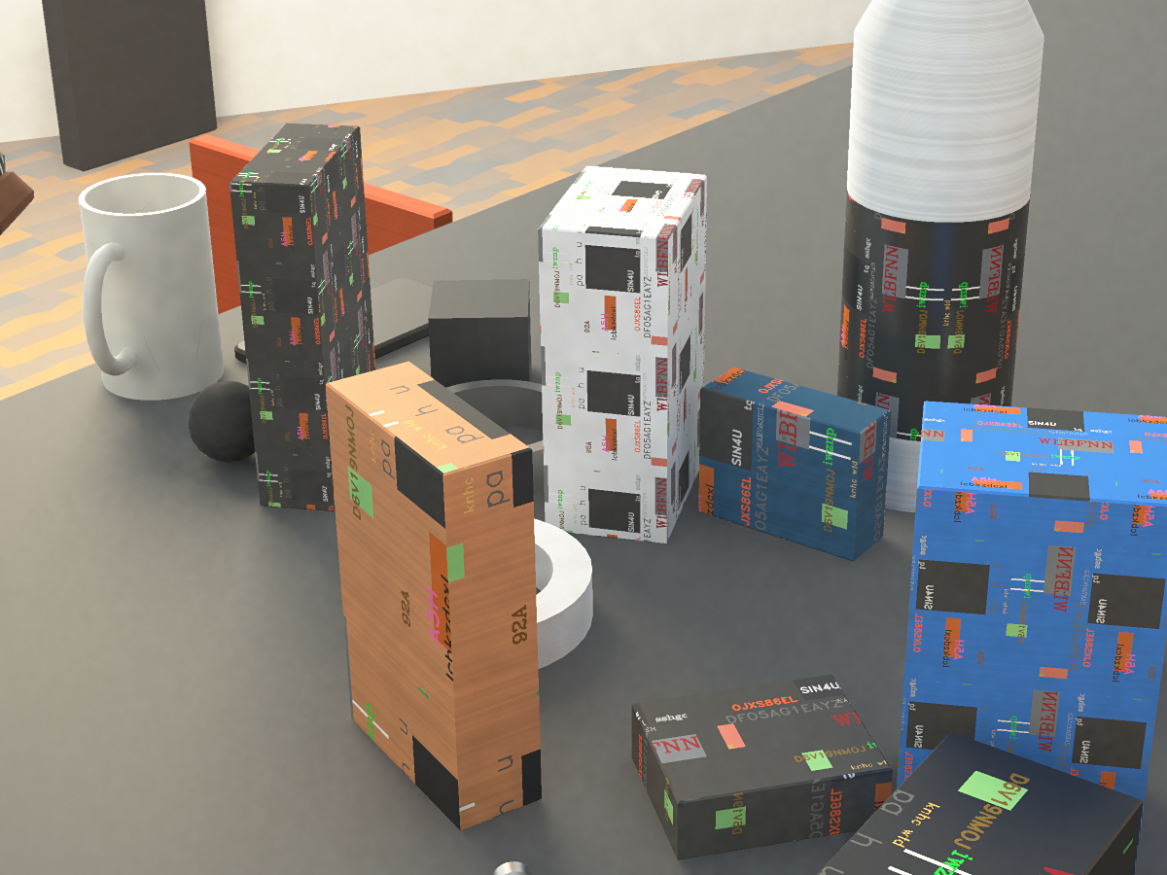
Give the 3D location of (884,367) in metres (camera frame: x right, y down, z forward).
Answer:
(0.147, -0.034, 0.998)

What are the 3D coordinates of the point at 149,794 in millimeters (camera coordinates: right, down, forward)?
(-175, 144, 824)

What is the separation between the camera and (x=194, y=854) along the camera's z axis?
2.590 ft

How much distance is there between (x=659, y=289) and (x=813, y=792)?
0.263 m

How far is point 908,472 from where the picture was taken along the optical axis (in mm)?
1016

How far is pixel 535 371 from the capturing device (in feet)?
3.878

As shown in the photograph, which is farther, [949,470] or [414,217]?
[414,217]

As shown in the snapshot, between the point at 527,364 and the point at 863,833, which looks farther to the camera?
the point at 527,364

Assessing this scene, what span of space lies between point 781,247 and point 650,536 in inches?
15.94

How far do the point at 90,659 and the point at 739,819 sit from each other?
1.030ft

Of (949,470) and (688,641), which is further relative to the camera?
(688,641)

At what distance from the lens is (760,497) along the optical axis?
100.1cm

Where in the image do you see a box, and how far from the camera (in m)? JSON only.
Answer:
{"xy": [794, 462], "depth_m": 0.981}

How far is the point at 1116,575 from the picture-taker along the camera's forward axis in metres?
0.709

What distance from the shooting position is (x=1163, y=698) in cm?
87.6

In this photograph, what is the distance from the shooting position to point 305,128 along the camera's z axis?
1.031m

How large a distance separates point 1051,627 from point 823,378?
45.8cm

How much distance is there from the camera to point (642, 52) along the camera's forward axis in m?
4.506
